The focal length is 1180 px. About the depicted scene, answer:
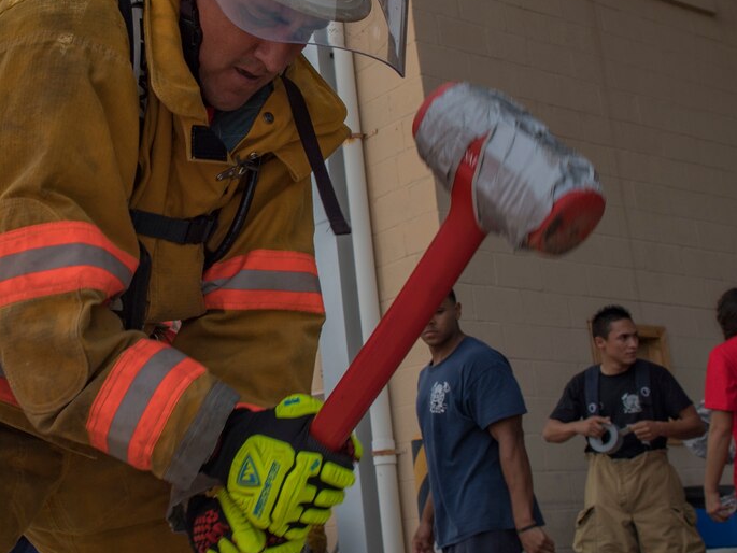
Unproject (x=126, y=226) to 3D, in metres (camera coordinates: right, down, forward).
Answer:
(-0.42, -0.09, 2.01)

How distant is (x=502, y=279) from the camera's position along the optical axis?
23.4ft

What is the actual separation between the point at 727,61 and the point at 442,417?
4861 mm

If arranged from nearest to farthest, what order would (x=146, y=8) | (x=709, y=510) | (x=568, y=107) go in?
1. (x=146, y=8)
2. (x=709, y=510)
3. (x=568, y=107)

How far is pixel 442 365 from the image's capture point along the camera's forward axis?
218 inches

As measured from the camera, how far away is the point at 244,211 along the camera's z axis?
234cm

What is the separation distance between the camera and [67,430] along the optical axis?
6.01 ft

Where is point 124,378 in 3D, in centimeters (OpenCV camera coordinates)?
(-38, 16, 180)

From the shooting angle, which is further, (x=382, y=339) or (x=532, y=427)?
(x=532, y=427)

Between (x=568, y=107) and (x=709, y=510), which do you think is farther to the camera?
(x=568, y=107)

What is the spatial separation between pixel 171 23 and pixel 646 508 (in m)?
4.55

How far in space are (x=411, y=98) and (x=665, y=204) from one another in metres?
2.24

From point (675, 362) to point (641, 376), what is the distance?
176 cm

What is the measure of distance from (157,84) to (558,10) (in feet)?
20.7

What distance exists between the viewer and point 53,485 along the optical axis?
2.16 m

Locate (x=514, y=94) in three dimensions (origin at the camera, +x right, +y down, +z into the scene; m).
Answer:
(0.89, -1.13, 7.41)

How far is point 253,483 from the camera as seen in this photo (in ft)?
6.00

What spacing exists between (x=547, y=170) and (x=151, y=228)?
29.5 inches

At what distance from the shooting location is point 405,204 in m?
6.88

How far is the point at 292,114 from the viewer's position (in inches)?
92.0

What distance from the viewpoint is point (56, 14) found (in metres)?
1.96

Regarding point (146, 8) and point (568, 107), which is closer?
point (146, 8)

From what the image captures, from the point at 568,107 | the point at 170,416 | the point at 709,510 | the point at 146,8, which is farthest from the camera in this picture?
the point at 568,107
